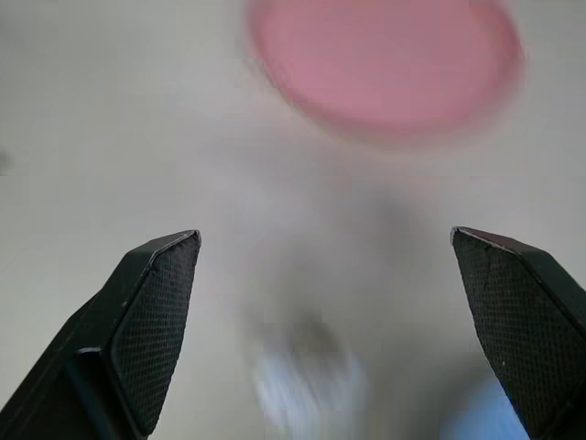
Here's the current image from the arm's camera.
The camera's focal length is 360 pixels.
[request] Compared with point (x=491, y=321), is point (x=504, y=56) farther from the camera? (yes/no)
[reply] yes
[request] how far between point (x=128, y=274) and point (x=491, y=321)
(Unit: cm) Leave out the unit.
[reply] 7.8
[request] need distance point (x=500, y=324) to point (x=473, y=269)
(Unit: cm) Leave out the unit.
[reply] 1.6
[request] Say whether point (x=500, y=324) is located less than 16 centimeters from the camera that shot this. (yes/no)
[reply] yes
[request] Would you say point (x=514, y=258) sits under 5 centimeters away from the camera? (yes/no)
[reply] no
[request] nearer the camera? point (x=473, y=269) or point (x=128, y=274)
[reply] point (x=128, y=274)
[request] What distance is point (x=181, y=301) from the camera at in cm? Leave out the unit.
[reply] 8.7
